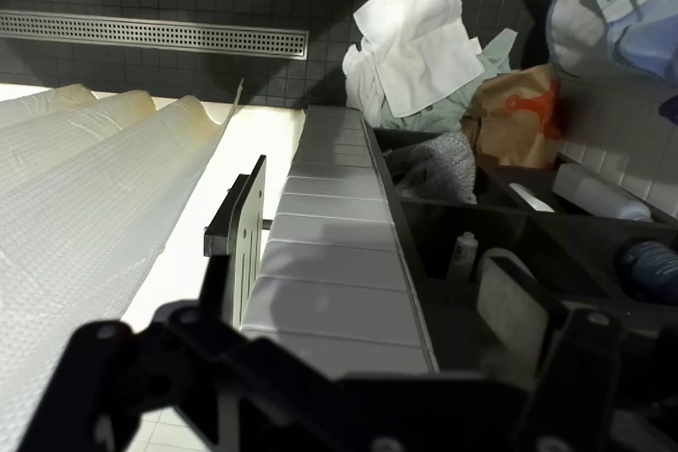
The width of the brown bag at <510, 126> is 197 mm.
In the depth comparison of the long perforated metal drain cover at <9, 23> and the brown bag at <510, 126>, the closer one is the brown bag.
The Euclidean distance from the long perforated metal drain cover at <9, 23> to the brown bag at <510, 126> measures 1370 mm.
